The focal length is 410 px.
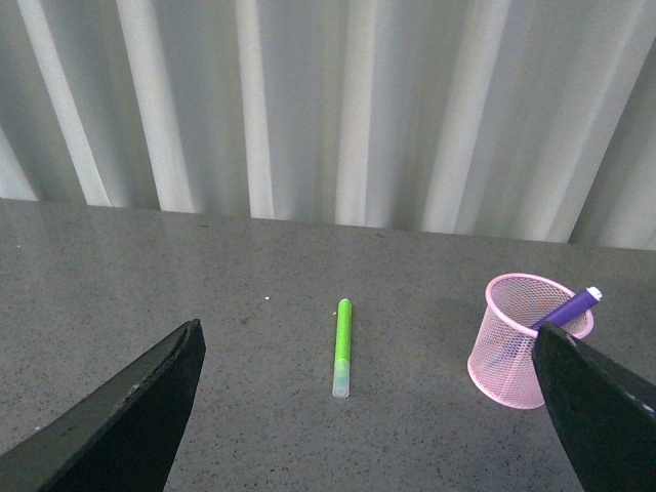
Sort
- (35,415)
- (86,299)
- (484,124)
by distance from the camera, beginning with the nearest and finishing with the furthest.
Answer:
(35,415) → (86,299) → (484,124)

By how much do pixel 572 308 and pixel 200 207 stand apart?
0.57 meters

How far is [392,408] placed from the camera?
378 millimetres

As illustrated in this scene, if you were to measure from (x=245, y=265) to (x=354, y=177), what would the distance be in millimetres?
215

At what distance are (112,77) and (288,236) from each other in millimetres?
360

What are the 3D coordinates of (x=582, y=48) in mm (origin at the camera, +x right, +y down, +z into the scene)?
(333, -265, 528)

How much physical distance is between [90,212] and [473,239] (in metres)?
0.64

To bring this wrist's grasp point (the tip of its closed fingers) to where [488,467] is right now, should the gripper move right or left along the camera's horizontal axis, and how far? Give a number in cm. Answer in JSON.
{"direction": "right", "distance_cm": 12.3}

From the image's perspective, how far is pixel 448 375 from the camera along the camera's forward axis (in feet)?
1.36

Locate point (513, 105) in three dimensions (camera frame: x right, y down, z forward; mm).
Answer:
(264, -210, 578)

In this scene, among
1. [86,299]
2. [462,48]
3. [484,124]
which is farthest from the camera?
[484,124]

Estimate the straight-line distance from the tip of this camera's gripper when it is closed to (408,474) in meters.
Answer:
0.28

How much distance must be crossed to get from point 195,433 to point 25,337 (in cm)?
23.6

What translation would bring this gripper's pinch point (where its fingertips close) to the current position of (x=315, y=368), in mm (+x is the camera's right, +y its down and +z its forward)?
(-22, 97, 314)

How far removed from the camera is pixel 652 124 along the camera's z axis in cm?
57.6

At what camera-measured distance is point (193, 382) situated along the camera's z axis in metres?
0.09

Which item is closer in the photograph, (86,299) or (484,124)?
(86,299)

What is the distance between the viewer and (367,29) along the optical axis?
511 mm

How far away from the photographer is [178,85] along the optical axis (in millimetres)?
587

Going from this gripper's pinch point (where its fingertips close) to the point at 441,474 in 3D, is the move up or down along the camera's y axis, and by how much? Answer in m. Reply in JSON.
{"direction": "down", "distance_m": 0.157}

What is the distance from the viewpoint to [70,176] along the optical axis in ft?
2.34

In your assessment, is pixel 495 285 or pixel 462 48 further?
pixel 462 48

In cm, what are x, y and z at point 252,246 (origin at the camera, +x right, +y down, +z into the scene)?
(-11.2, -0.9, 61.2)

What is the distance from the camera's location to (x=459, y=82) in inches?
21.49

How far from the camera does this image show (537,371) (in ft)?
0.33

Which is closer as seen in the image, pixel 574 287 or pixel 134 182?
pixel 574 287

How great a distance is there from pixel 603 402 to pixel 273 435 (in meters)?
0.32
